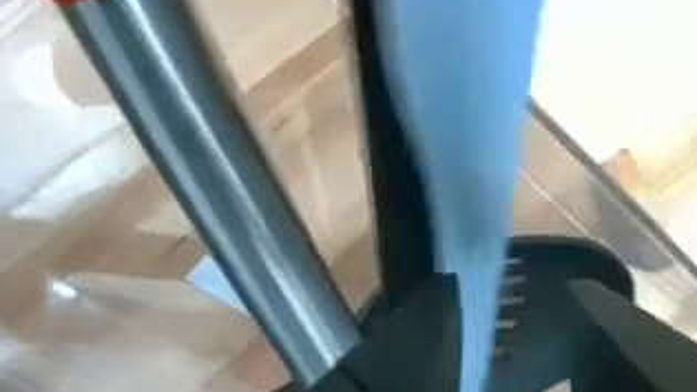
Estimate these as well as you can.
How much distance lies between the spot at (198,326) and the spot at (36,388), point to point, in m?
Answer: 0.049 m
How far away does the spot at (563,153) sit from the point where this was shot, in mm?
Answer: Estimated at 227 mm.
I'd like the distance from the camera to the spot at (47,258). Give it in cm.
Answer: Its depth is about 21.2 cm.
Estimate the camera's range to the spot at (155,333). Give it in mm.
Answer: Approximately 225 mm.
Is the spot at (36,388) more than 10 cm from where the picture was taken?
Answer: Yes
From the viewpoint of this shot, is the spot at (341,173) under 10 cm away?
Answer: No
